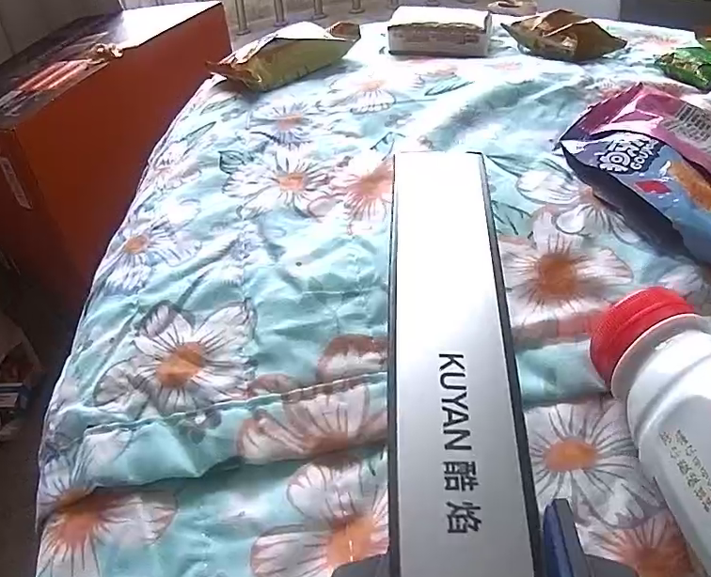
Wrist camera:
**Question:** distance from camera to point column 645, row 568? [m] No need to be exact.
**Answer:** 0.14 m.

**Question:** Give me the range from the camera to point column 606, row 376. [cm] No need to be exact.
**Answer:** 17 cm.

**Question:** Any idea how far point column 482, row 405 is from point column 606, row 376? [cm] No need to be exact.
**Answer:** 9 cm.

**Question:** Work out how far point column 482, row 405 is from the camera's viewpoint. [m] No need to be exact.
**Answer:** 0.10 m.

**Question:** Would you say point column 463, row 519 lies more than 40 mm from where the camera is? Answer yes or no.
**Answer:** Yes.

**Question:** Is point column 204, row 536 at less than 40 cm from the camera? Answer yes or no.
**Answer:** Yes.

